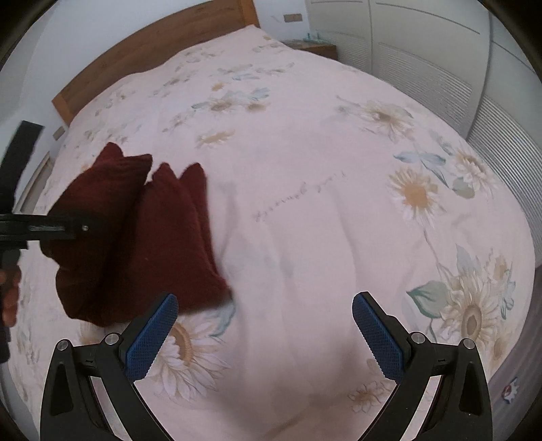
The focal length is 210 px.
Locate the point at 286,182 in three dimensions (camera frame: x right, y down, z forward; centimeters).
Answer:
(2.6, -6.6, 27.7)

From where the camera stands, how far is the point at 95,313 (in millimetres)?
209

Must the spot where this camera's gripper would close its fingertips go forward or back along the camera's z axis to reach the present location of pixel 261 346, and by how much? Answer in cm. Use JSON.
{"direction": "forward", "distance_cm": 5.7}

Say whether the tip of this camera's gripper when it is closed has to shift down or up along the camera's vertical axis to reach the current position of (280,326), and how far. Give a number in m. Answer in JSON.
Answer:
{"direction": "down", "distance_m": 0.057}

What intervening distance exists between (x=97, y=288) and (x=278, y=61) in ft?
2.897

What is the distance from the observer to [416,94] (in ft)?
2.544

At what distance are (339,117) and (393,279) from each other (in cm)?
30.2

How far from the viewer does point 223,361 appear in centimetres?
18.5

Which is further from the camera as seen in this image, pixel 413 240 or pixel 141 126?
pixel 141 126

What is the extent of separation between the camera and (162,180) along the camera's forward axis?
0.286m

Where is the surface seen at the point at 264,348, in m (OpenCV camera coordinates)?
(-0.003, 0.115, 0.184)

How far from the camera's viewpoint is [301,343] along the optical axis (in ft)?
0.592

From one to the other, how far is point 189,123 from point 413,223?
0.497 metres

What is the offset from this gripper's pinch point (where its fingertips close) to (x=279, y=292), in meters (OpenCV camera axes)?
(0.012, 0.025, 0.080)

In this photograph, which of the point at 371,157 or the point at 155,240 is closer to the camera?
the point at 155,240

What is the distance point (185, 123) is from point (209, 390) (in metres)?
0.527

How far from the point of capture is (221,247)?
0.248 m

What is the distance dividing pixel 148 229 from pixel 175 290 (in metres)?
0.097

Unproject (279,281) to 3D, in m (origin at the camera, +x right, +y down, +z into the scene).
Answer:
(0.014, 0.052, 0.215)

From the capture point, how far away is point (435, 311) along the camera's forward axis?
0.518ft

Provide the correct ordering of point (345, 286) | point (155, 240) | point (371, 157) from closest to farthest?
point (345, 286) < point (155, 240) < point (371, 157)

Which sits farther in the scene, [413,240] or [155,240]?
[155,240]

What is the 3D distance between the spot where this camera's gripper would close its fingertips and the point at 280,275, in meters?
0.090

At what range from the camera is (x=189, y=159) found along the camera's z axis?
35.0cm

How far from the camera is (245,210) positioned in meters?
0.267

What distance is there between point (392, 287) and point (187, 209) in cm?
25.4

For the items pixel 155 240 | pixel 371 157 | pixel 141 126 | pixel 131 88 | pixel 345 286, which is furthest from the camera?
pixel 131 88
